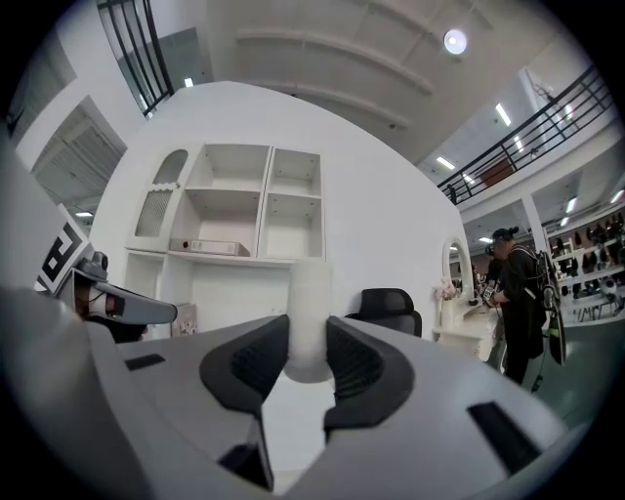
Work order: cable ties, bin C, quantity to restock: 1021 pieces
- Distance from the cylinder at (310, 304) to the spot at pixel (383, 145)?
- I'd say 1.922 meters.
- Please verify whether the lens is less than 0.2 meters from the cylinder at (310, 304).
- Yes
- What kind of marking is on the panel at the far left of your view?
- A black-and-white square marker pattern
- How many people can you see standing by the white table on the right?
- There is one person standing there.
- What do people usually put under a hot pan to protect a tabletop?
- A trivet or heatproof mat
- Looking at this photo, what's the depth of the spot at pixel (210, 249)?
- Approximately 0.535 meters.
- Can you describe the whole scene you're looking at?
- You are in a large, bright indoor space with white walls, white shelving and upper levels edged with dark railings. Your gripper's black fingers are around a white cylindrical object, with a black chair beyond it. On the right, a person in dark clothes stands at a white dressing table with an arched mirror.
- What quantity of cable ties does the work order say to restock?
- The work order says to restock 1021 pieces.
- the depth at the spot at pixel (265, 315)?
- Roughly 0.745 meters from the viewpoint.
